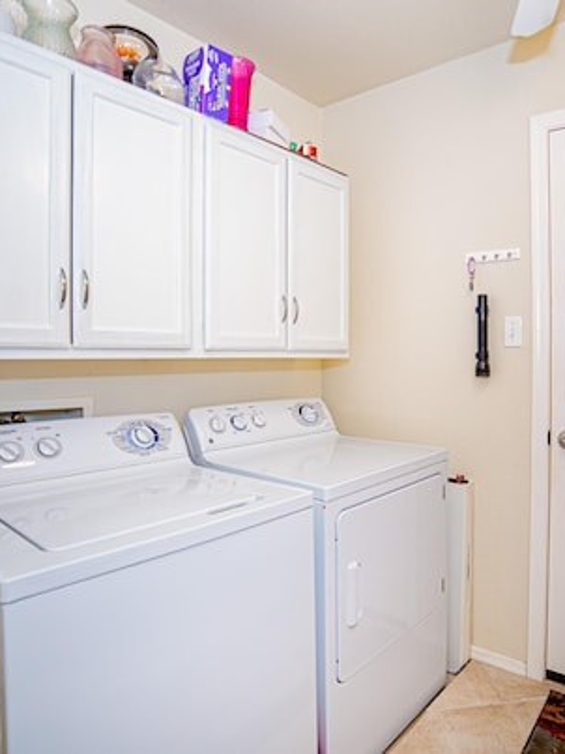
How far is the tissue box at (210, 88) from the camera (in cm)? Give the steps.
Opposite edges: (211, 44), (206, 115)
True size ≈ 24.6 cm
Size in pixels = √((211 - 206)² + (115 - 44)²) = 71 px
Focal length ≈ 510 px
Depth = focal length · true size / size in pixels = 510 · 24.6 / 71 = 176.7 cm
